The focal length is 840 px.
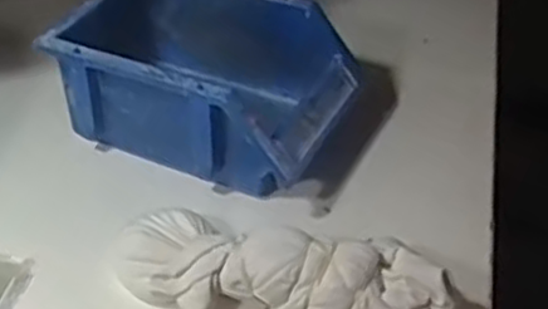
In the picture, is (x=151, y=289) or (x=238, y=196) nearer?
(x=151, y=289)

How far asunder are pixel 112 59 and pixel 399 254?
0.202 meters

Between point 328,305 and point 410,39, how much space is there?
306mm

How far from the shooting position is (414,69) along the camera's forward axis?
64.0cm

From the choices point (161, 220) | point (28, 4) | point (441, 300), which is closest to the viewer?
point (441, 300)

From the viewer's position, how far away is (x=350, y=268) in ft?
1.384

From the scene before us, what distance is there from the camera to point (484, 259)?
0.489 metres

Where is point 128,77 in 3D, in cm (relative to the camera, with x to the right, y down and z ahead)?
(-8.6, -4.6, 49.1)

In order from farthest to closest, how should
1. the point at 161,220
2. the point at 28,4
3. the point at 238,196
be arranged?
1. the point at 28,4
2. the point at 238,196
3. the point at 161,220

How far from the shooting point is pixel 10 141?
55.5cm

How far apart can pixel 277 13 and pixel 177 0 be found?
0.251 ft

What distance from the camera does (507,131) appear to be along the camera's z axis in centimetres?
128.4

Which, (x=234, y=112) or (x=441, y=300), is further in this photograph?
(x=234, y=112)

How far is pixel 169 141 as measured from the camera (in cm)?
52.2

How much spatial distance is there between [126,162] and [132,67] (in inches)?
3.27

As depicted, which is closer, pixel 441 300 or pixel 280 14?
pixel 441 300

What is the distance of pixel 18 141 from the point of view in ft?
1.825

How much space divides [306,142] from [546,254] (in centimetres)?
72.7

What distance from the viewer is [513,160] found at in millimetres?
1194

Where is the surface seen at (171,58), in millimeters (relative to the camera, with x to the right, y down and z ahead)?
(-77, -73, 629)

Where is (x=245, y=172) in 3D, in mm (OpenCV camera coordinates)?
(-17, 11, 506)

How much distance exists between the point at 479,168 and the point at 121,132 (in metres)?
0.230

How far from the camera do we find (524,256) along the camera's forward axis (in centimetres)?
113.1
